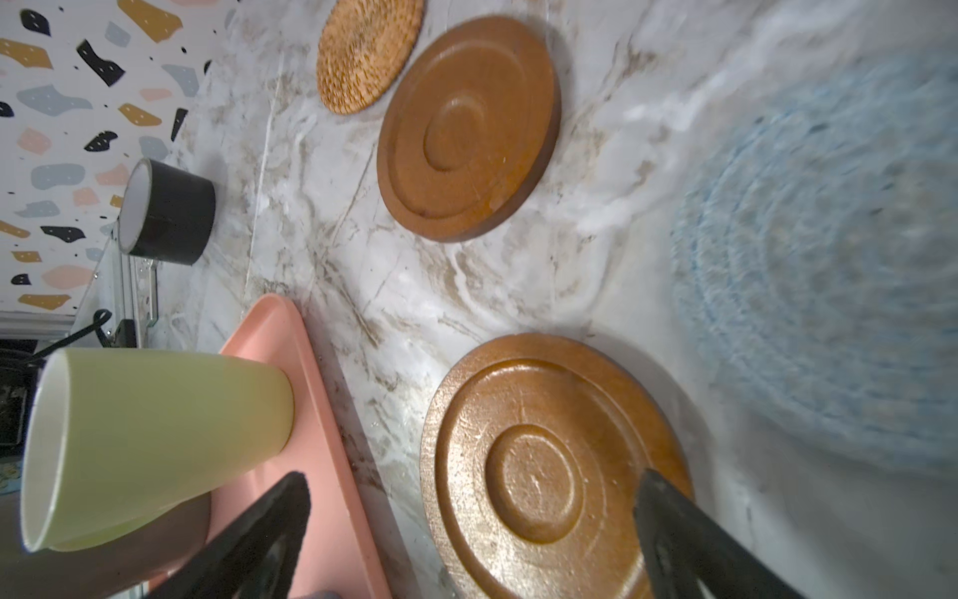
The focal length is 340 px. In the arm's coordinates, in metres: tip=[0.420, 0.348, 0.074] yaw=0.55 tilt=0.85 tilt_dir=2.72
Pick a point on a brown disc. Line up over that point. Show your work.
Brown disc: at (547, 431)
Spot straight below the gripper: (535, 452)
Offset right in the picture ≈ 0.006 m
Offset up in the picture ≈ 0.007 m
Picture right, in the arm's axes = (cos(yaw), sin(yaw)) = (cos(0.55), sin(0.55)) = (0.853, 0.523)
Picture up, in the arm's axes = (-sin(yaw), cos(yaw)) = (-0.523, 0.853)
Move = offset right × picture right + offset up × picture up = 0.006 × (0.853, 0.523) + 0.007 × (-0.523, 0.853) = (0.001, 0.009) m
New position = tip + move = (0.420, 0.348) + (0.001, 0.009) = (0.421, 0.357) m
Length of the move = √(0.001² + 0.009²) = 0.009 m
Lined up already (within 0.02 m)? 0.009 < 0.02, so yes
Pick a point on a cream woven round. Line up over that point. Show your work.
Cream woven round: at (370, 32)
Spot straight below the gripper: (535, 452)
Offset right in the picture ≈ -0.104 m
Offset up in the picture ≈ 0.243 m
Picture right, in the arm's axes = (cos(yaw), sin(yaw)) = (cos(0.55), sin(0.55)) = (0.853, 0.523)
Picture up, in the arm's axes = (-sin(yaw), cos(yaw)) = (-0.523, 0.853)
Move = offset right × picture right + offset up × picture up = -0.104 × (0.853, 0.523) + 0.243 × (-0.523, 0.853) = (-0.216, 0.153) m
New position = tip + move = (0.420, 0.348) + (-0.216, 0.153) = (0.204, 0.501) m
Length of the move = √((-0.216)² + 0.153²) = 0.265 m
Lined up already (within 0.02 m)? 0.265 ≥ 0.02, so no
